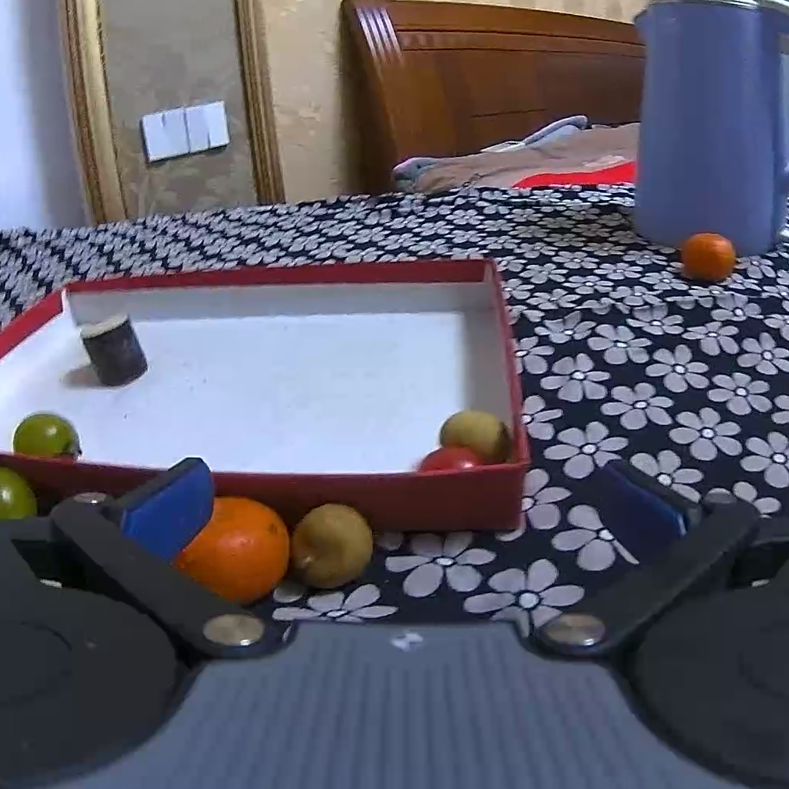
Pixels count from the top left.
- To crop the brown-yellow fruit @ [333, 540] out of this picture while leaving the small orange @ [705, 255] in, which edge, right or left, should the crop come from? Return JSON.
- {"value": "left"}
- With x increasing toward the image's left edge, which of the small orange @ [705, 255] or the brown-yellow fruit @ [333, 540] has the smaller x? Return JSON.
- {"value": "the small orange"}
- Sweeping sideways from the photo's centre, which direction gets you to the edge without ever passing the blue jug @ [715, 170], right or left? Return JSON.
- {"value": "left"}
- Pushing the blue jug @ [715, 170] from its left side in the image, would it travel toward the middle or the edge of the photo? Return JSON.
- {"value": "the edge"}
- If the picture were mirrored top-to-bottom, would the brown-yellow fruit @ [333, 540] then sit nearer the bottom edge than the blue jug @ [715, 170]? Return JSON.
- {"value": "no"}
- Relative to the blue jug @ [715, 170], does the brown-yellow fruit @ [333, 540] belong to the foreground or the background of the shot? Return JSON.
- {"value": "the foreground"}
